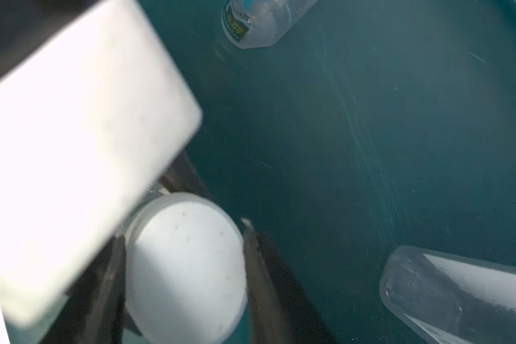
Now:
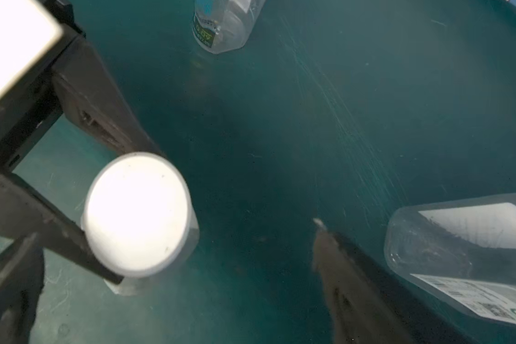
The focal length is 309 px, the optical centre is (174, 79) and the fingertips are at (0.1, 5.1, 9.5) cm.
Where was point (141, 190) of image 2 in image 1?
[200, 253]
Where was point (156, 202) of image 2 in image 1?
[214, 269]
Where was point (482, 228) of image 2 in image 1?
[502, 298]
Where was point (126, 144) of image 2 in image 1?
[170, 182]
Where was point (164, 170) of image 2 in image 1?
[221, 224]
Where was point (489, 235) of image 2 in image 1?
[509, 309]
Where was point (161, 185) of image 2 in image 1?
[220, 246]
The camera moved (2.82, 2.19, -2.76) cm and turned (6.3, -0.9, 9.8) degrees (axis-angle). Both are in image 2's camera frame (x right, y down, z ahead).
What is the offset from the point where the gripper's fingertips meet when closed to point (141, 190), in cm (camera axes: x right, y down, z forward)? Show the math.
Same point in image 1: (200, 253)
Lens distortion: small
Without the rotation = (200, 253) rotated by (-6.3, 0.9, -9.8) degrees = (241, 293)
Parallax in y = 293 - 190 = 103 px
Pixels from centre = 293 - 79 = 214 px
Depth = (focal length * move down - pixels from centre * move ahead) / parallax = (309 * 2.19 - 214 * (-2.76)) / 103 = (676.71 - (-590.64)) / 103 = 1267.35 / 103 = 12.3 cm
Right of the camera ≈ -1.3 cm
Down from the camera ≈ 4.1 cm
Offset = (right, down, depth) - fingertips = (-1.3, 4.1, 12.3) - (0.1, 5.1, 9.5) = (-1.4, -1.0, 2.8) cm
Would closing now pinch that exact spot? no
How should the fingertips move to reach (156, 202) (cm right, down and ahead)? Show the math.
Same point in image 1: (214, 269)
Lens distortion: small
Without the rotation = (214, 269) rotated by (-6.3, 0.9, -9.8) degrees = (260, 309)
Parallax in y = 309 - 202 = 107 px
Pixels from centre = 309 - 79 = 230 px
Depth = (focal length * move down - pixels from centre * move ahead) / parallax = (309 * 2.19 - 230 * (-2.76)) / 107 = (676.71 - (-634.8)) / 107 = 1311.51 / 107 = 12.3 cm
Right of the camera ≈ -0.7 cm
Down from the camera ≈ 4.6 cm
Offset = (right, down, depth) - fingertips = (-0.7, 4.6, 12.3) - (0.1, 5.1, 9.5) = (-0.8, -0.5, 2.8) cm
Would closing now pinch that exact spot? no
